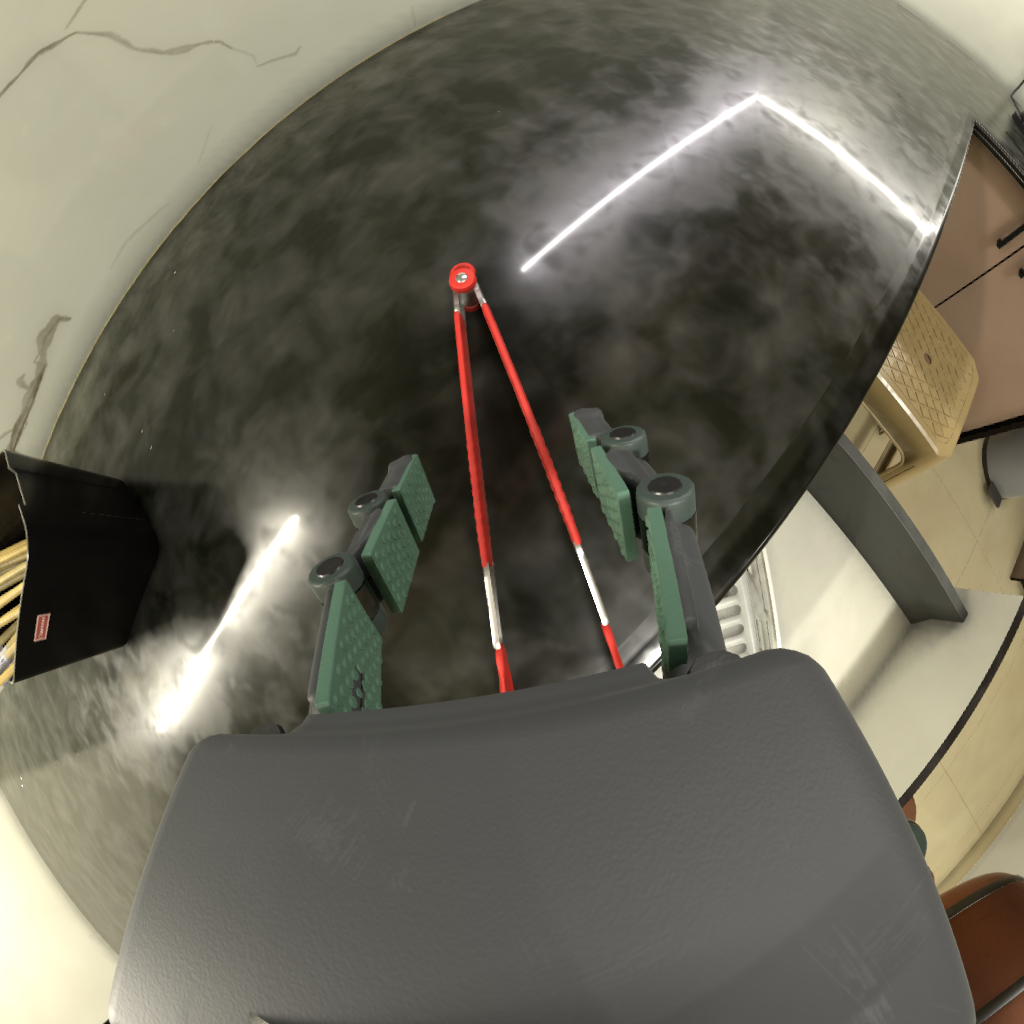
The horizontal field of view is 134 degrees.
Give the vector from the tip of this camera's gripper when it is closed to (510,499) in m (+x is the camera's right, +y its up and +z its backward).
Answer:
(0.004, -0.006, -0.076)

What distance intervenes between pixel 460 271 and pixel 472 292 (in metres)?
0.015

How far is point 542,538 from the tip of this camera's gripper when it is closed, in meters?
0.081

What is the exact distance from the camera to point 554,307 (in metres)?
0.249

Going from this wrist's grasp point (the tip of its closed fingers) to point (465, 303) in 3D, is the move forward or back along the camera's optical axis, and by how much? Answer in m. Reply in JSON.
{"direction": "forward", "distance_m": 0.075}

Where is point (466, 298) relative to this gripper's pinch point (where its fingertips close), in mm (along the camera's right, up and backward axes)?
(-22, 113, -69)

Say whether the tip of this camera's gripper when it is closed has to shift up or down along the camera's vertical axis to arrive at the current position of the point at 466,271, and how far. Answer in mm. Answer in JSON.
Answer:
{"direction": "up", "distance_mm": 125}

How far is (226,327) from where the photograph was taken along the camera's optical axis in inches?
11.04

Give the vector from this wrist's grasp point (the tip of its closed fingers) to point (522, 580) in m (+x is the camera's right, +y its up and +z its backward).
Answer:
(0.011, -0.051, -0.073)

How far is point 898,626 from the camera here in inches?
14.68

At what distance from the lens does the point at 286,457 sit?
0.265 m

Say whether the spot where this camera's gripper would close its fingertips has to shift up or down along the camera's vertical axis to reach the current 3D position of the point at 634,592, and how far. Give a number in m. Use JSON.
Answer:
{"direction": "down", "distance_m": 0.058}

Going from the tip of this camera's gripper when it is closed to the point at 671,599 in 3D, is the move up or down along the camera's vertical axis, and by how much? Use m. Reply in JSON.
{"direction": "down", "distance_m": 0.029}

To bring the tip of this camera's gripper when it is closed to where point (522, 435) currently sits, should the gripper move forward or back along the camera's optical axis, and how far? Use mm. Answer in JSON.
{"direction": "forward", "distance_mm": 77}

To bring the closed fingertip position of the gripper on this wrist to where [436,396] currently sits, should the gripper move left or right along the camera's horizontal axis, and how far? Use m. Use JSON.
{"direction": "left", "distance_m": 0.040}

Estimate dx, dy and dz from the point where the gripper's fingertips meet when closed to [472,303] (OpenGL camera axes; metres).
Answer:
(-0.019, 0.114, -0.076)

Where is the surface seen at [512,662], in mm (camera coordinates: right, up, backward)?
(0, -86, -242)

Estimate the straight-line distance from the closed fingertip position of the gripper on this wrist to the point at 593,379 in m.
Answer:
0.111

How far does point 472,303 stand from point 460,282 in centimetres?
2.1
